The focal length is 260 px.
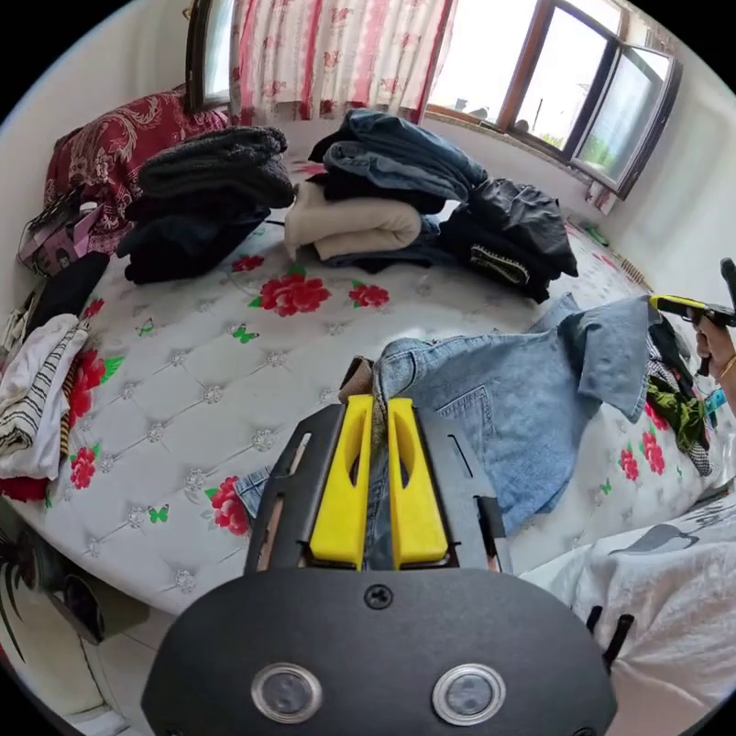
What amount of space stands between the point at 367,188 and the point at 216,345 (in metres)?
0.481

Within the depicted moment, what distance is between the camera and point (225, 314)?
1.787ft

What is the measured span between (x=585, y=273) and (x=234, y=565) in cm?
172.6

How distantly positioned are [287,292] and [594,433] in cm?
83.5

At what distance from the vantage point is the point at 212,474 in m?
0.347

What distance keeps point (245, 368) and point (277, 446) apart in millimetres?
176

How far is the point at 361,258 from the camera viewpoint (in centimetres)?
68.2

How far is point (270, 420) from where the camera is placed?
41.4 cm

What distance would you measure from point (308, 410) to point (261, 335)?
0.682 feet

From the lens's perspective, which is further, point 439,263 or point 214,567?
point 439,263

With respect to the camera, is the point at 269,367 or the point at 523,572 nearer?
the point at 523,572

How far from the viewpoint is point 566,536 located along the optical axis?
327mm

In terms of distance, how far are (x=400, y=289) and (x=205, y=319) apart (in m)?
0.481

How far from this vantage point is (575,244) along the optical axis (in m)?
1.275

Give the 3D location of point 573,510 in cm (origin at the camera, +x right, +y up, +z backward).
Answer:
(41.0, -27.4, -35.9)

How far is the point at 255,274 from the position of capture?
636 mm

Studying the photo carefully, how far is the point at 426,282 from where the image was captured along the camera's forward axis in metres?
0.688

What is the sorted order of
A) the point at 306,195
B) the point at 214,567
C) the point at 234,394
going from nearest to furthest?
1. the point at 214,567
2. the point at 234,394
3. the point at 306,195

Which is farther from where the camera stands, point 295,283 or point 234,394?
point 295,283

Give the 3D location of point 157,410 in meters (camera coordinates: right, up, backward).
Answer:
(-0.404, -0.068, -0.394)

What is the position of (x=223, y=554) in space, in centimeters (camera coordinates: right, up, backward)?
(-21.6, -26.0, -27.7)

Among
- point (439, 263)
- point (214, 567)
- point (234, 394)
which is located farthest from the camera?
point (439, 263)

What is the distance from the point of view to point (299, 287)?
617 millimetres
